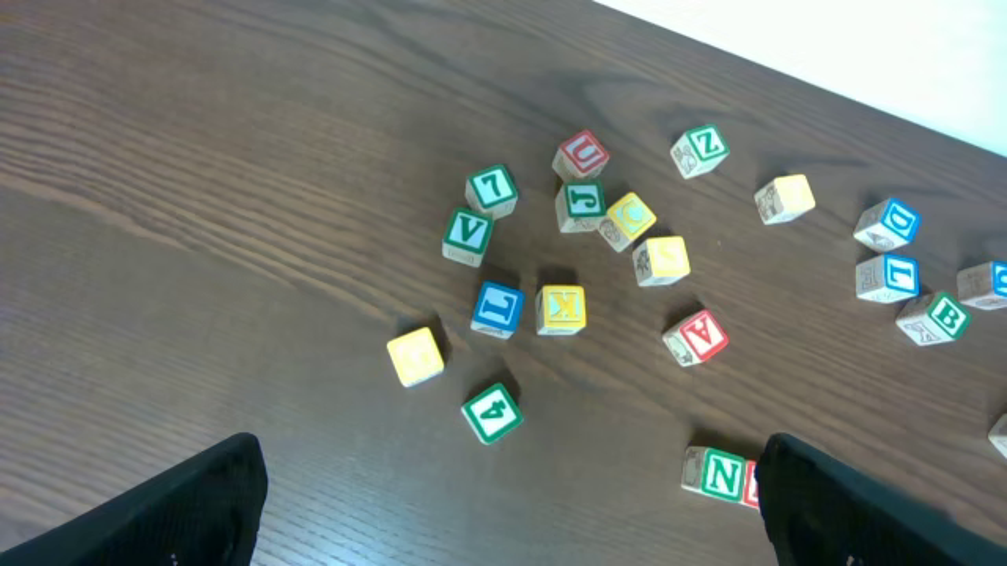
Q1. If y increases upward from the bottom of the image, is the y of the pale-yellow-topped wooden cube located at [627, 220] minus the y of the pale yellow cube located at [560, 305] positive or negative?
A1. positive

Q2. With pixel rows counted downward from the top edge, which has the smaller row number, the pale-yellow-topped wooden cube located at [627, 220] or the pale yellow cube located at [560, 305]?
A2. the pale-yellow-topped wooden cube

